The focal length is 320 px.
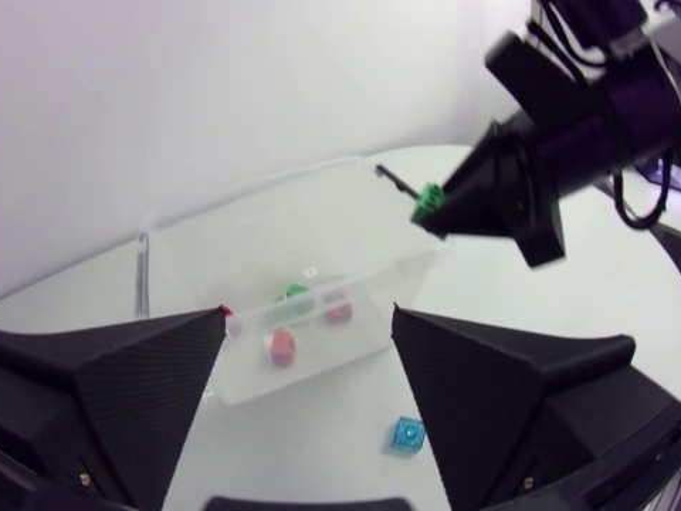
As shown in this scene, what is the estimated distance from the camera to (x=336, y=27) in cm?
54.5

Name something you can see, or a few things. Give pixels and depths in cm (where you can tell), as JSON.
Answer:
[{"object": "green brick", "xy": [430, 199]}, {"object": "container", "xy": [193, 233], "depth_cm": 33.8}]

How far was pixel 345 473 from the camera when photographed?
279 millimetres

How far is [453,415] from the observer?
0.070m

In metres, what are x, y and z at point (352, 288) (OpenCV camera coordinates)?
(0.009, 0.025, 0.238)

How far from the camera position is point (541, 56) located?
117 mm

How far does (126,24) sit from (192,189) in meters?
0.348

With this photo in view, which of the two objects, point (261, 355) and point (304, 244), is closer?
point (261, 355)

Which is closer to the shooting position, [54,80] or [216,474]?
[216,474]

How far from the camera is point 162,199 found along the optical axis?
0.552 m

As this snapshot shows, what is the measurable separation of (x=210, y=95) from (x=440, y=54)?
2.091 feet

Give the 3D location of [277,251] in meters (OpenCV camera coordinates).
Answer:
(-0.081, -0.004, 0.407)

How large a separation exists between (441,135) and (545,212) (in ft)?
2.989

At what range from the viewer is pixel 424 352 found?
0.281 ft

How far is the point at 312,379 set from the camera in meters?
0.364

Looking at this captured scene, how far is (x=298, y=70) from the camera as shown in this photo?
562mm

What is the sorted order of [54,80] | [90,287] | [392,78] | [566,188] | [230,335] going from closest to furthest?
[566,188] → [230,335] → [54,80] → [90,287] → [392,78]

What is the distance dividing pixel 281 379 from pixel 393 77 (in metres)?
0.714
